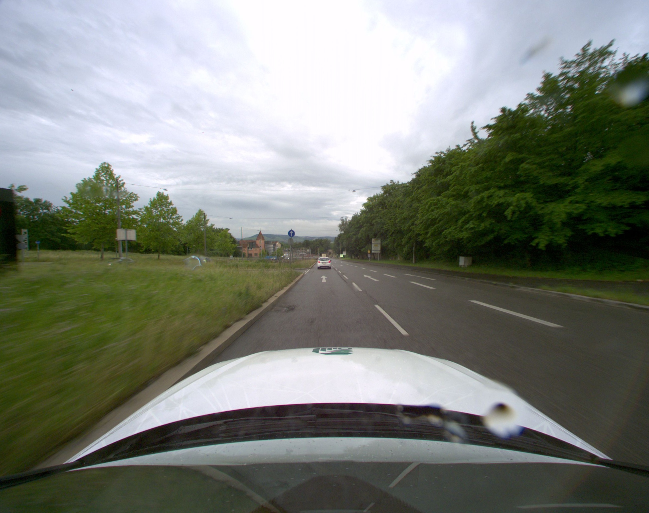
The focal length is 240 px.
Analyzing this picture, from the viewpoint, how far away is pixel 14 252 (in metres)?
7.26

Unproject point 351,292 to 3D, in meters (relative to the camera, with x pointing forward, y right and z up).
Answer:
(10.24, 0.94, -1.54)

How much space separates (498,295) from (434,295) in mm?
2108

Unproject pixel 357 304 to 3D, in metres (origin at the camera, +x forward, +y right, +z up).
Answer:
(7.52, 0.87, -1.52)

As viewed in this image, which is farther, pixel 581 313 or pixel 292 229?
pixel 292 229

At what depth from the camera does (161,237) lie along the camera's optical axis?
46.6 m

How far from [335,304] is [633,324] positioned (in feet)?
22.0

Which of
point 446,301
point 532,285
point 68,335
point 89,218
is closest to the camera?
point 68,335

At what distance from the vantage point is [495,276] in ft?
45.3

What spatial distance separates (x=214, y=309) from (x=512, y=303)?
8169 millimetres

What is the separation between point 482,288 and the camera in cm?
1058

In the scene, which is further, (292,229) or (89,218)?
(89,218)

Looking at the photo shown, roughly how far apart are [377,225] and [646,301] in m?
44.9

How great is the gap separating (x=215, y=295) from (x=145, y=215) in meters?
49.9

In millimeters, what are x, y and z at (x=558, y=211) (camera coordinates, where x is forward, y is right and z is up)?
(11392, 10782, 2019)

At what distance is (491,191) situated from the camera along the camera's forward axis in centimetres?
1408

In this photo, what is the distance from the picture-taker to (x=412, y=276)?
16.6 m

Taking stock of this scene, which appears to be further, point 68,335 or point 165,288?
point 165,288

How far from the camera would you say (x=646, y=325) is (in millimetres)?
4963

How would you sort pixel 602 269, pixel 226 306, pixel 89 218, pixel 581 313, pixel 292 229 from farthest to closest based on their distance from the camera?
pixel 89 218, pixel 292 229, pixel 602 269, pixel 581 313, pixel 226 306

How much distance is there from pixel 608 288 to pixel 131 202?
5038 cm

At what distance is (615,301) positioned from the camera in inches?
269

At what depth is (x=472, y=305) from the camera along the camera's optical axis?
7.19 m
